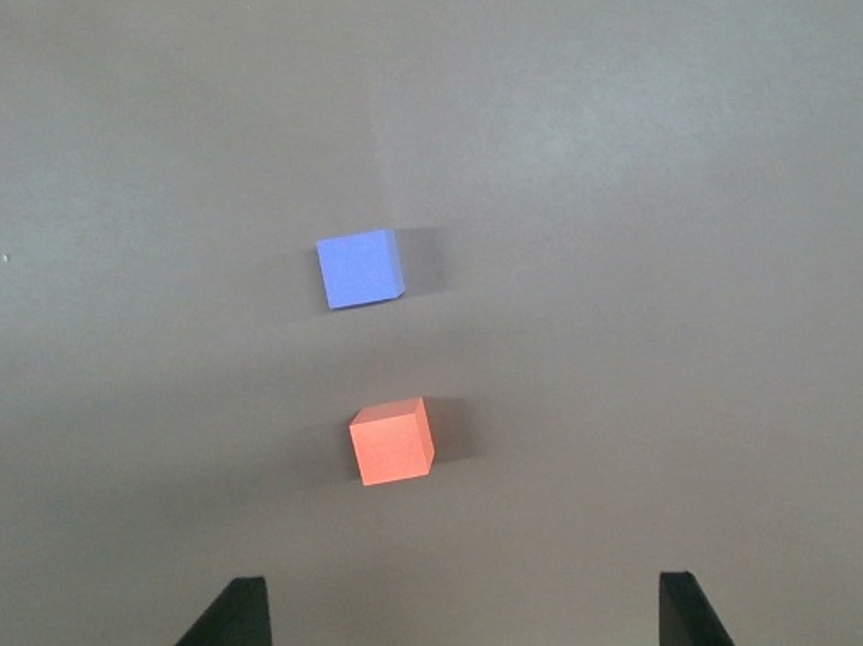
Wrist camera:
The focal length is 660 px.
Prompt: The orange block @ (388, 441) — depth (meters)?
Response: 0.607 meters.

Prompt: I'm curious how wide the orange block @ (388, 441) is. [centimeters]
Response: 7.2 centimeters.

